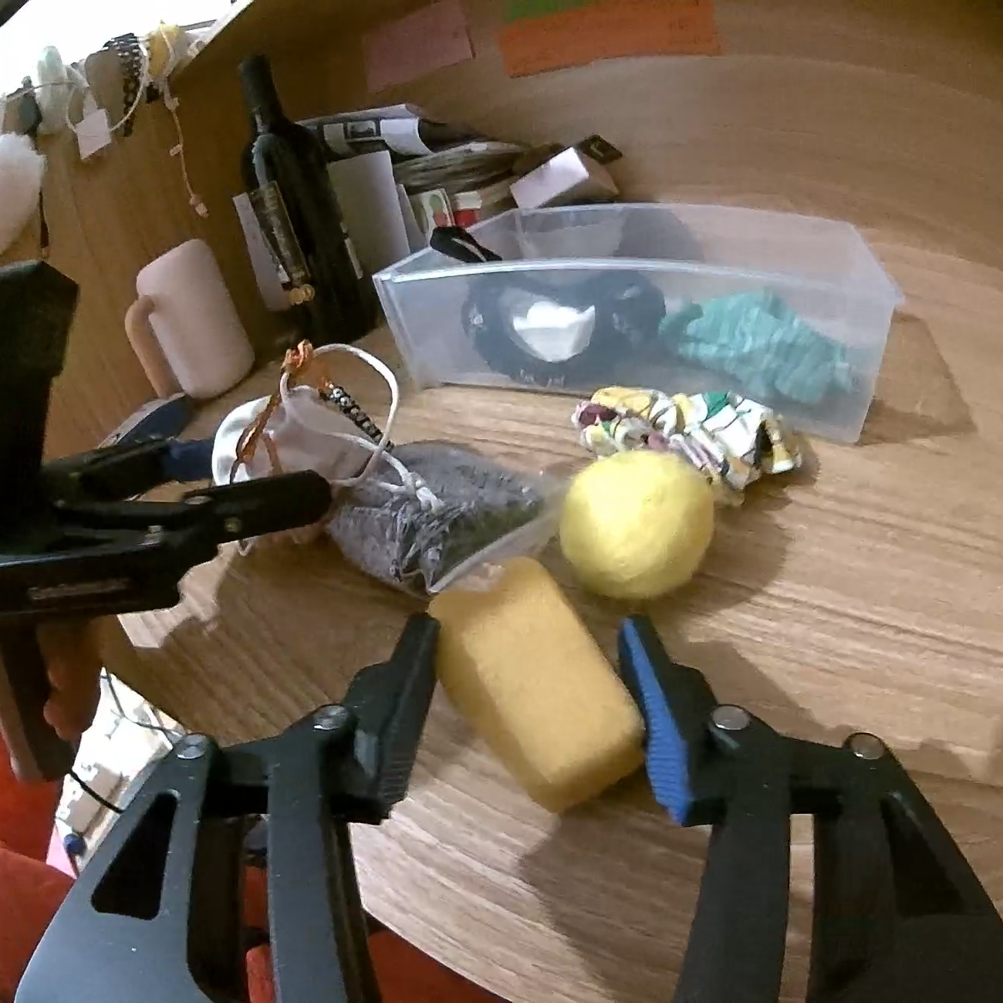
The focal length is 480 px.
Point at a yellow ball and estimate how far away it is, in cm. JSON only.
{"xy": [636, 525], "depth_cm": 12.6}
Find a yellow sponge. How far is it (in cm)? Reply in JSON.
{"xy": [540, 680], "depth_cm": 10.1}
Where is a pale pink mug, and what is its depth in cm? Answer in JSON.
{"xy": [193, 317], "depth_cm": 32.0}
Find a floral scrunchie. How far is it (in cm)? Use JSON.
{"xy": [694, 440], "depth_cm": 16.1}
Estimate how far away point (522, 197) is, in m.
0.346
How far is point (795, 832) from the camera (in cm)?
8.4
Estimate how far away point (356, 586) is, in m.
0.171
